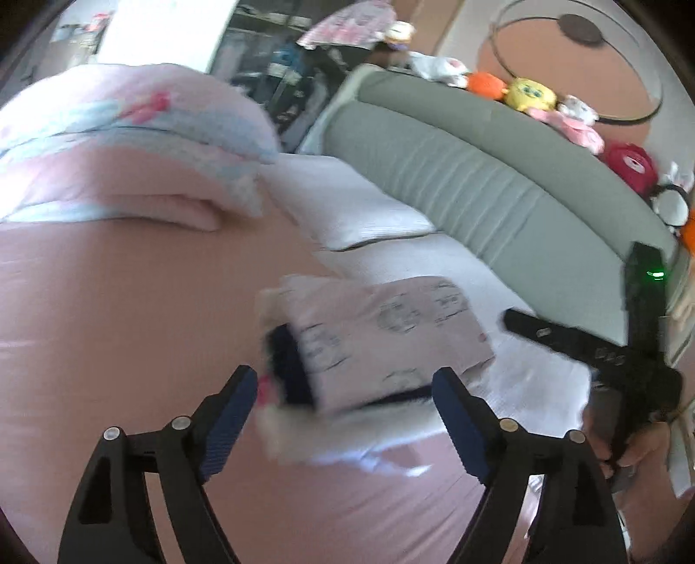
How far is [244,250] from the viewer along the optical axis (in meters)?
0.479

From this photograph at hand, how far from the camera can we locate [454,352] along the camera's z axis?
22.3 cm

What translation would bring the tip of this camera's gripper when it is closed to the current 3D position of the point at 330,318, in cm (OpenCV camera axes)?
(-1.0, -1.7, 8.3)

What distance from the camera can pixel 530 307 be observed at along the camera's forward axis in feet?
1.978

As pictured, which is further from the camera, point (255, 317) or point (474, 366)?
point (255, 317)

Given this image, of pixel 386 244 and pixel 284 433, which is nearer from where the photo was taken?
pixel 284 433

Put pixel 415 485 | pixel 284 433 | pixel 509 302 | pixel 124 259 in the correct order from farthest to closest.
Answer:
pixel 509 302 > pixel 124 259 > pixel 415 485 > pixel 284 433

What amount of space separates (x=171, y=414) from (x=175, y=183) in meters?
0.394

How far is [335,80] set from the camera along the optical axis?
1.590m

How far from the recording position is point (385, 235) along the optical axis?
68.5 cm

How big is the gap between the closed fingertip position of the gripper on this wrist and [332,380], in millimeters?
51

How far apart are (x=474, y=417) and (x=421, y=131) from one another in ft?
3.313

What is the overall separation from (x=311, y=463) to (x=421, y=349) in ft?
0.557

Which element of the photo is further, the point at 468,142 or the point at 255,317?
the point at 468,142

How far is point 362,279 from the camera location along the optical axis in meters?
0.535

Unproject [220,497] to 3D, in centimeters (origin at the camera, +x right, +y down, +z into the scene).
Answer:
(-11.7, 19.1, 18.1)

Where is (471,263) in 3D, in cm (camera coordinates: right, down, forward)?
(34.7, -9.0, 66.7)

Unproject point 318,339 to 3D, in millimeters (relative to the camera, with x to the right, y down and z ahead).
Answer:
(-19, 32, 195)

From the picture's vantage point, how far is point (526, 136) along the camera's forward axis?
0.576 m

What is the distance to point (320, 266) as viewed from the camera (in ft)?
1.752

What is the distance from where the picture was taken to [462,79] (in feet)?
2.262

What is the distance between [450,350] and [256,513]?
24.0 centimetres

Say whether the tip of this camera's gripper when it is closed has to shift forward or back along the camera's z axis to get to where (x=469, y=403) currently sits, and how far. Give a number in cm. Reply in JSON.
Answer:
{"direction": "back", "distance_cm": 4.6}

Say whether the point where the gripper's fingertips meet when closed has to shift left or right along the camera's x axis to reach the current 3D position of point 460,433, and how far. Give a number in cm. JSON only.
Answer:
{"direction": "right", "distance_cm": 4.2}

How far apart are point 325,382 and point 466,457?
4.50 inches

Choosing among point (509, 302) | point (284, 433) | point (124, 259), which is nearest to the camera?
point (284, 433)

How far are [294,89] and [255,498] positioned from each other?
2152 mm
